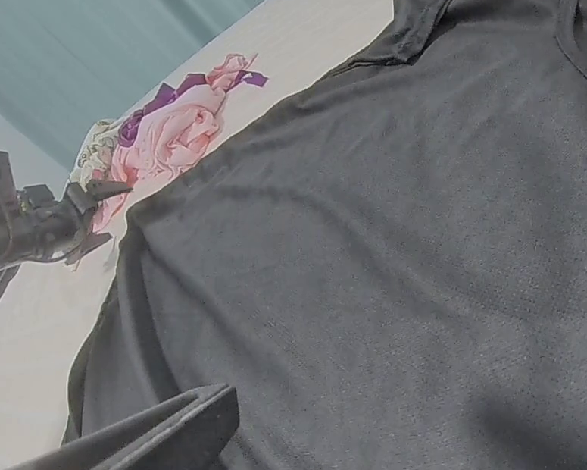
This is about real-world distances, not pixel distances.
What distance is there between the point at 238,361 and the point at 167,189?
0.321 metres

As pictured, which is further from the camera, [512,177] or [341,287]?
[341,287]

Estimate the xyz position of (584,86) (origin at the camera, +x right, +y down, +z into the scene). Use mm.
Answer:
(148, -77, 157)

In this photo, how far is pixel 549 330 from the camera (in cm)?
12.1

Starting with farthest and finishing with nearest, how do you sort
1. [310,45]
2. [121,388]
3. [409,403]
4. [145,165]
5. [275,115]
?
[145,165] → [310,45] → [275,115] → [121,388] → [409,403]

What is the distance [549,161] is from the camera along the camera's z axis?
15.5 cm

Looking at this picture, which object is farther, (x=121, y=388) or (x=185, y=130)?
(x=185, y=130)

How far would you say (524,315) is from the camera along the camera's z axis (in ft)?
0.433

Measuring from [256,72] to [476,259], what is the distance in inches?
22.07

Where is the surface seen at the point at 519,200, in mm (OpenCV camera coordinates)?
(102, -15, 159)

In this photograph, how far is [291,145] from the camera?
1.183ft

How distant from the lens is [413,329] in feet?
0.551

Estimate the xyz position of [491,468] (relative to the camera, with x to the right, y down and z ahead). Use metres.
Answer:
(0.062, 0.081, 0.112)

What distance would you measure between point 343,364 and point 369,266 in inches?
2.10

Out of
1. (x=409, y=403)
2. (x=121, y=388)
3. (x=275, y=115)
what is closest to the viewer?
(x=409, y=403)

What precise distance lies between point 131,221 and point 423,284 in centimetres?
46.0

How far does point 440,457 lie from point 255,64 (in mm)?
675

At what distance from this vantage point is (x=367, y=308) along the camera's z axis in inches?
7.64

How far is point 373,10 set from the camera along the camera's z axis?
0.451 metres

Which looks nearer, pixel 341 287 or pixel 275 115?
pixel 341 287

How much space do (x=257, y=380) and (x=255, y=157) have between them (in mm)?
238

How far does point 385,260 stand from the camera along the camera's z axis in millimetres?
203

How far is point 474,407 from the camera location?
129mm
